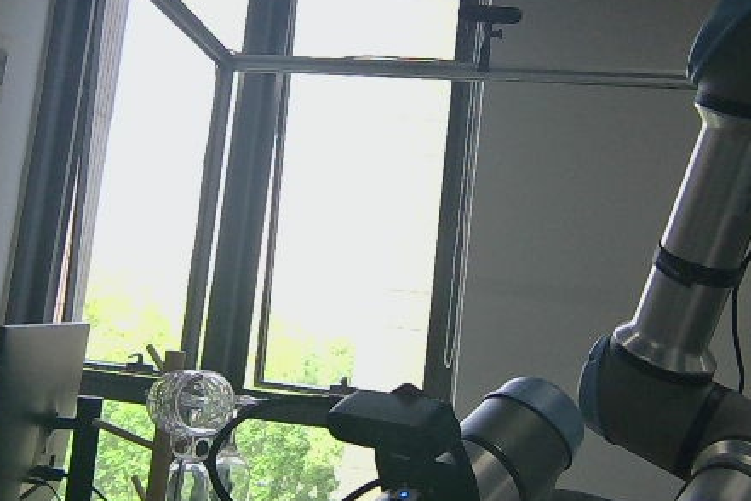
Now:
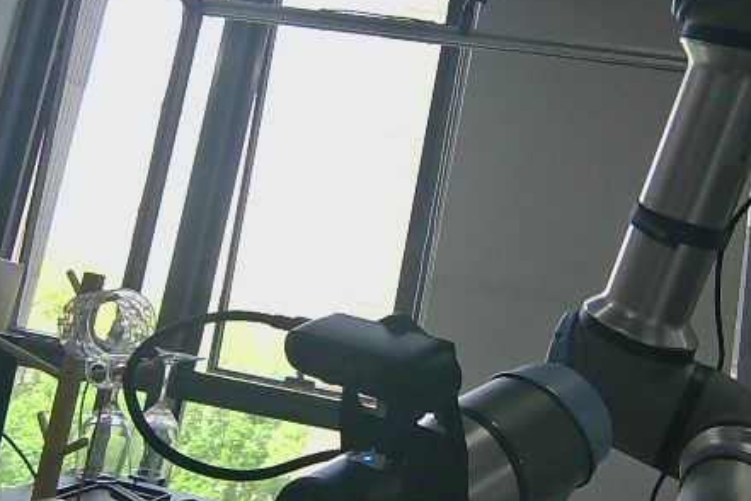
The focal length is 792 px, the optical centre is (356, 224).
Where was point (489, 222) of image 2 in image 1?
[517, 225]
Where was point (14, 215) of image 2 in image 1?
[57, 250]
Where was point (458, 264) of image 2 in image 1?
[490, 269]
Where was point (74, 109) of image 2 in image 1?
[104, 143]
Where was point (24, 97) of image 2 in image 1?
[57, 138]
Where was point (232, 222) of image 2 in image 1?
[266, 240]
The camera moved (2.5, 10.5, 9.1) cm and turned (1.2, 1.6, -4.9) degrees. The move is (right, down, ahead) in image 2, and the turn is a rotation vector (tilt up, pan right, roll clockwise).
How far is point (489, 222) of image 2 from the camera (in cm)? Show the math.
Match in image 1: (517, 225)
Lens distortion: small
Corrected for the turn = (517, 225) rotated by (-1.2, -1.6, 4.9) degrees = (493, 254)
Shift in y = 254 - 222 = 32 px
Pixels from centre = 254 - 224 = 30 px
Depth = (focal length * move down - pixels from centre * move ahead) / shift = (792 * 10.5 - 30 * 9.1) / 32 = (8316 - 273) / 32 = 8043 / 32 = 251.3 cm
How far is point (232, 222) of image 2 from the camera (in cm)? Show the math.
Match in image 1: (266, 240)
Lens distortion: small
Corrected for the turn = (266, 240) rotated by (-1.2, -1.6, 4.9) degrees = (242, 248)
Shift in y = 248 - 222 = 26 px
Pixels from centre = 248 - 224 = 24 px
Depth = (focal length * move down - pixels from centre * move ahead) / shift = (792 * 10.5 - 24 * 9.1) / 26 = (8316 - 218.4) / 26 = 8097.6 / 26 = 311.4 cm
